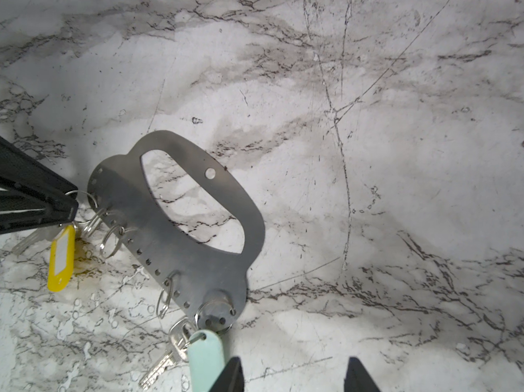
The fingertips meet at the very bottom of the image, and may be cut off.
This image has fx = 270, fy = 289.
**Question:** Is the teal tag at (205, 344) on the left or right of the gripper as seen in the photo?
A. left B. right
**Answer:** A

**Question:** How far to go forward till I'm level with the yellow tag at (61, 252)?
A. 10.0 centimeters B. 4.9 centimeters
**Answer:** A

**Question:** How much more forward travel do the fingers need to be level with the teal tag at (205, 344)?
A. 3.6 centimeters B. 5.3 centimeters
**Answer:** B

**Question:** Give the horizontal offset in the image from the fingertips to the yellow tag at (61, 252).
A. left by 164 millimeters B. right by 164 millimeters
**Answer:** A

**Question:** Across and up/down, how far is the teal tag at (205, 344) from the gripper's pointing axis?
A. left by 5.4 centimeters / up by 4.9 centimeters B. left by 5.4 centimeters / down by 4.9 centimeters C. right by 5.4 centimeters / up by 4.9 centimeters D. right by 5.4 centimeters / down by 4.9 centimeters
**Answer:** B

